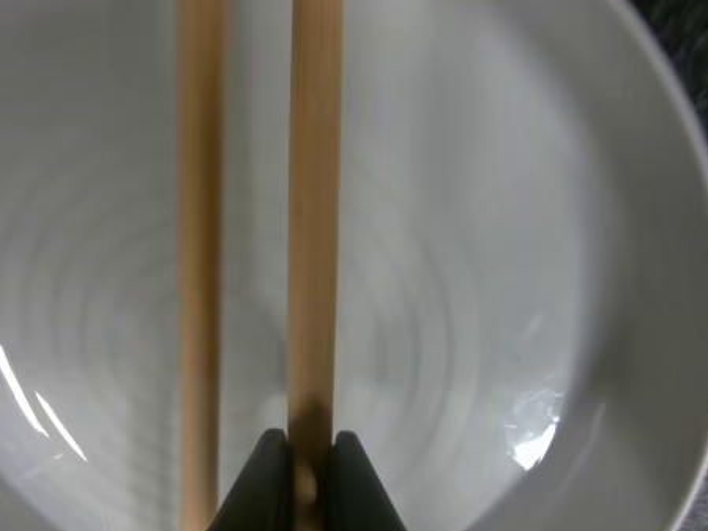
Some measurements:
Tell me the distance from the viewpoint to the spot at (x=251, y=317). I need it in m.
0.110 metres
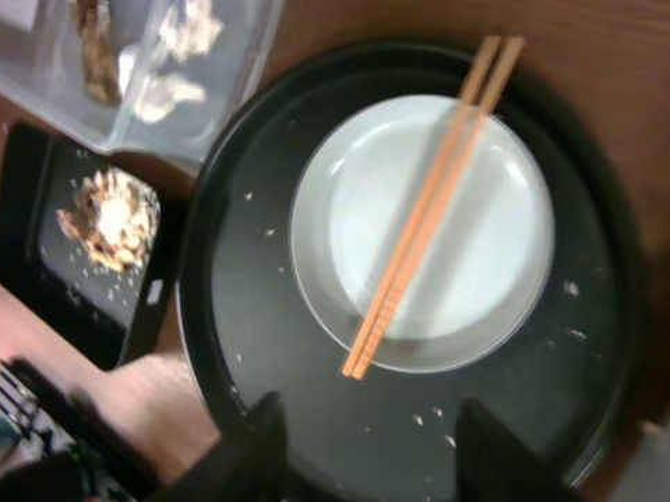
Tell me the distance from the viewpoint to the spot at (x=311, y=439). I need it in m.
0.372 metres
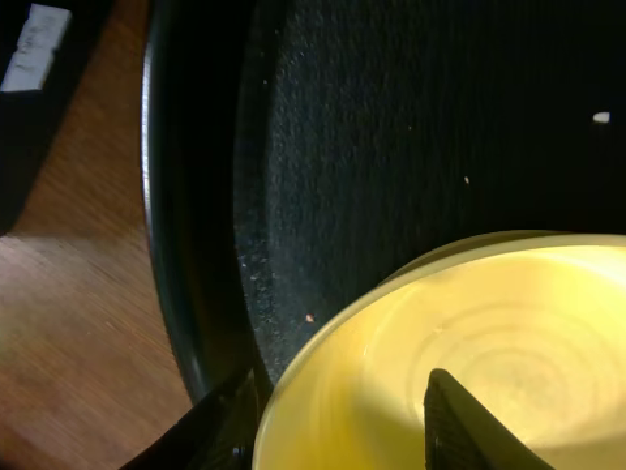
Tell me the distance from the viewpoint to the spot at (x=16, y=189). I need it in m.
0.141 metres
